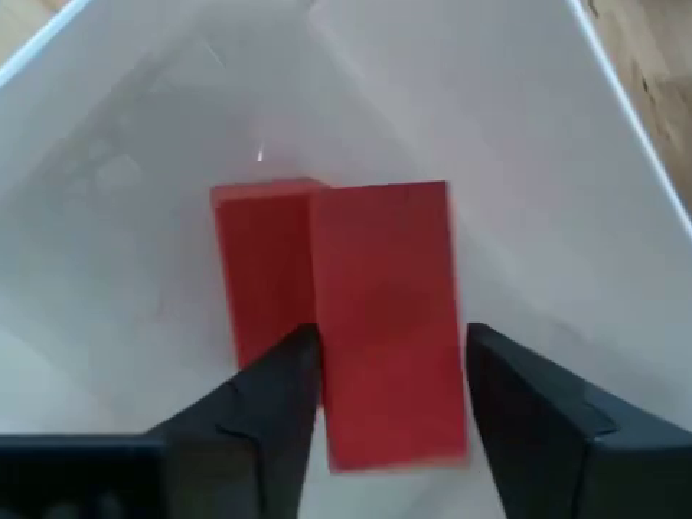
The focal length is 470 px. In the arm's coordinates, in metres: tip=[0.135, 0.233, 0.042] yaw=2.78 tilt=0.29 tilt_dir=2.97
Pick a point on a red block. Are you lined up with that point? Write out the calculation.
Red block: at (384, 312)
Spot straight below the gripper: (395, 340)
Gap right in the picture ~ -0.008 m
Gap up in the picture ~ 0.013 m
Picture right, in the arm's axes = (cos(yaw), sin(yaw)) = (cos(2.78), sin(2.78)) = (-0.935, 0.354)
Picture up, in the arm's axes = (-sin(yaw), cos(yaw)) = (-0.354, -0.935)
Move = gap right * picture right + gap up * picture up = -0.008 * (-0.935, 0.354) + 0.013 * (-0.354, -0.935) = (0.003, -0.015) m
Target = tip + move = (0.135, 0.233) + (0.003, -0.015) = (0.138, 0.218) m
Length of the move = sqrt(0.003**2 + (-0.015)**2) = 0.015 m
Lined up (within 0.02 m)? 0.015 < 0.02, so yes
